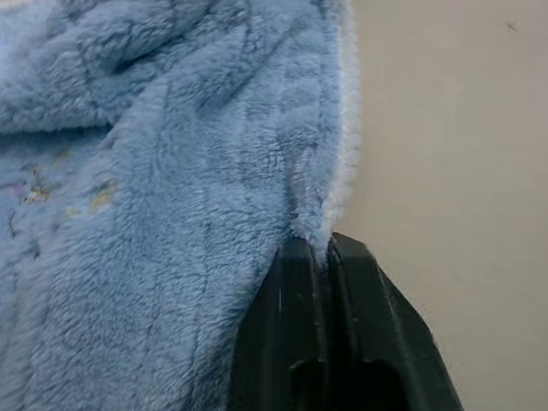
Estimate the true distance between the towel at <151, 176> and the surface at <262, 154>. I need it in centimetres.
3.1 cm
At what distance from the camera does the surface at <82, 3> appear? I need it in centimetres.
10.4 cm
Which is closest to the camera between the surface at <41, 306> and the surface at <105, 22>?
the surface at <41, 306>
